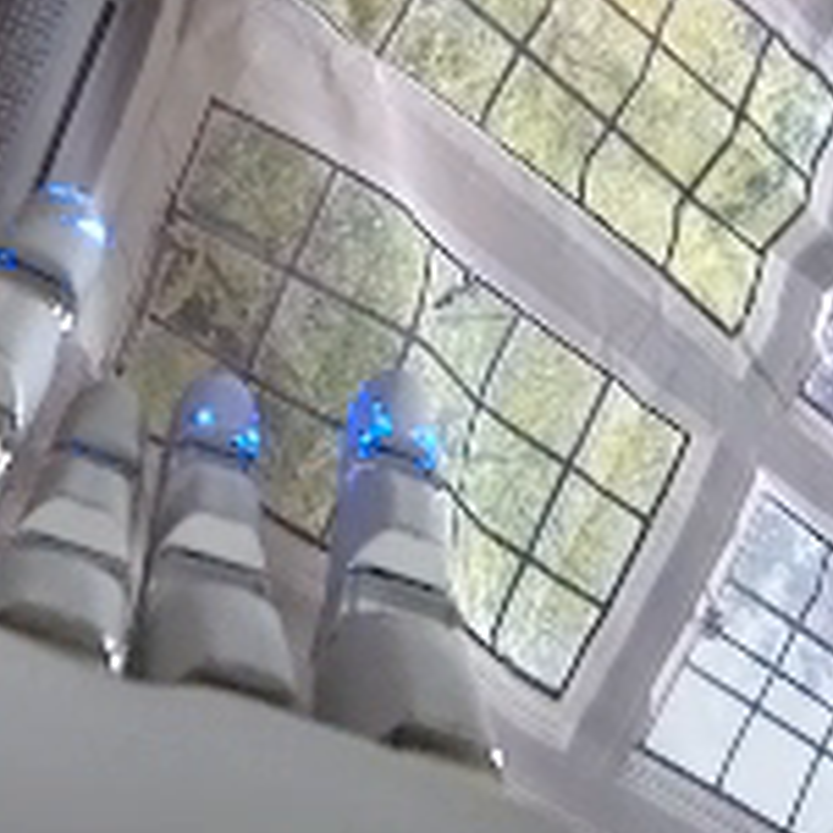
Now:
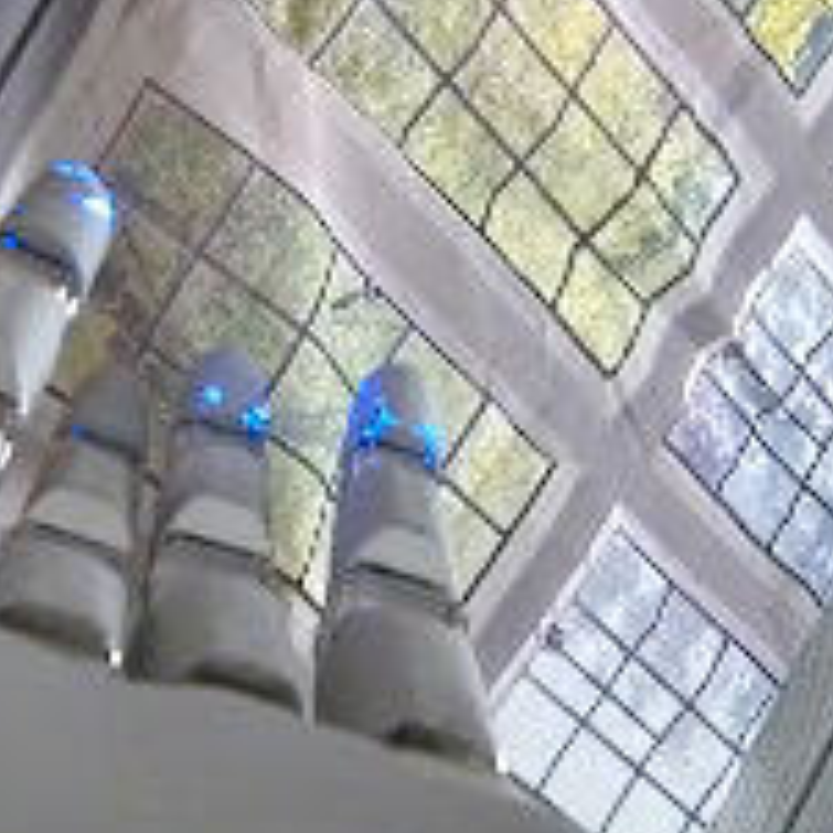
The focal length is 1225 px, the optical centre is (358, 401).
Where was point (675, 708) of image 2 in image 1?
out of view
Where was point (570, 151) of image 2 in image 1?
[662, 102]
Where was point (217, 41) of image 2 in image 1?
[280, 47]
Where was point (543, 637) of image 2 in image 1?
[701, 621]
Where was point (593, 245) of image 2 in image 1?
[697, 198]
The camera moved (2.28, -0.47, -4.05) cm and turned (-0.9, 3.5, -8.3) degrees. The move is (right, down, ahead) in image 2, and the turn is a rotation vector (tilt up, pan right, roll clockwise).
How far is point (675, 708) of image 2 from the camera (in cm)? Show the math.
Same point in image 1: out of view, so can't triangulate
Depth by eye ≈ 85.7 cm
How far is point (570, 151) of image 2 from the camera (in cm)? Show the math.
Same point in image 1: (662, 102)
Lens distortion: small, but non-square pixels can throw off triangulation
Depth by eye ≈ 75.2 cm
